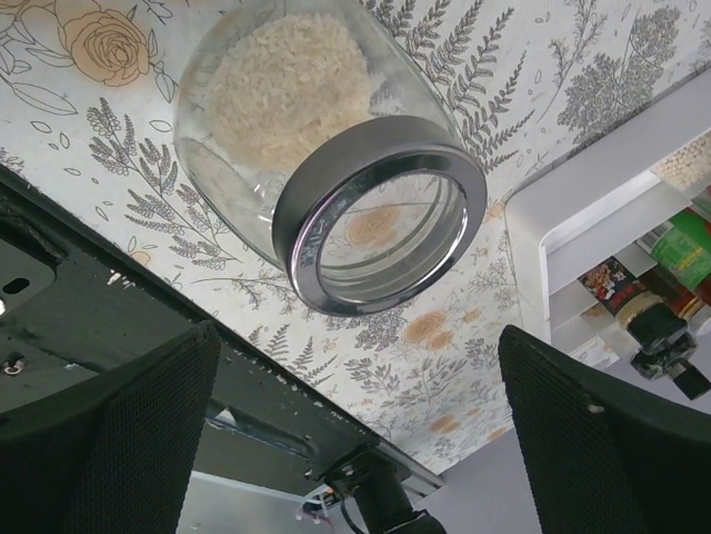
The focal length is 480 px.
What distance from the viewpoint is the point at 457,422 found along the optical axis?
64.8 cm

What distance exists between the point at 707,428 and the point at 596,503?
2.8cm

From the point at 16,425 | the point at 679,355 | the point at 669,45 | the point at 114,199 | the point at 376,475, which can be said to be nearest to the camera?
the point at 16,425

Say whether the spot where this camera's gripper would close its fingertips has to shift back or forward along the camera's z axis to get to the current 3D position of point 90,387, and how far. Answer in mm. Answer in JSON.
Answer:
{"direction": "back", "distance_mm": 55}

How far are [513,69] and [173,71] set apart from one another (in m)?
0.17

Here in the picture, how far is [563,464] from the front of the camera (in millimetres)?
101

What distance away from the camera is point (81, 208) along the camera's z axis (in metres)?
0.21

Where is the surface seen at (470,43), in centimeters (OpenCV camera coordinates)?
(5.7, -11.1, 23.6)

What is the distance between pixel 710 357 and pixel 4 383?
98.9cm

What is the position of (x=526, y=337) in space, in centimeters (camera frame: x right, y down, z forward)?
(4.6, 1.9, 12.7)

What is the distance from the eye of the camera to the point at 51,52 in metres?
0.17

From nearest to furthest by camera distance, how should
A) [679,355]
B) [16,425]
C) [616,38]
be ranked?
[16,425] < [616,38] < [679,355]

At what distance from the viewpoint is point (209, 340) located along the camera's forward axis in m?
0.14

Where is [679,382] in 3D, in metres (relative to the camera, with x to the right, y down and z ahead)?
(0.302, 0.107, 0.433)

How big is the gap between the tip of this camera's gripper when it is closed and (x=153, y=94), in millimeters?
127

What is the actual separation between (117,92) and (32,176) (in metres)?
0.05

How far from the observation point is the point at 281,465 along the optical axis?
0.48 meters

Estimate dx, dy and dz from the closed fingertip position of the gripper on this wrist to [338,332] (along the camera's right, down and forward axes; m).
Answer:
(-0.014, 0.029, 0.216)

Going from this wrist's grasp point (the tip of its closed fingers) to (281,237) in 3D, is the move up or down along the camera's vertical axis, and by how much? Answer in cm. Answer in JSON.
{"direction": "up", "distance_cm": 2.9}

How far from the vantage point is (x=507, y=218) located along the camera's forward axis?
348 millimetres

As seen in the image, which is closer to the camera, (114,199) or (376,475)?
(114,199)

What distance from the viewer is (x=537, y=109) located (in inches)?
11.36

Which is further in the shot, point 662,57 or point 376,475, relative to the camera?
point 376,475

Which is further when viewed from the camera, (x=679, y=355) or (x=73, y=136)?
(x=679, y=355)

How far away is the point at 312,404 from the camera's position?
43.0 cm

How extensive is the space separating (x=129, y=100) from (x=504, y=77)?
0.19 metres

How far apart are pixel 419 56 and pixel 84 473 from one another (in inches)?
8.48
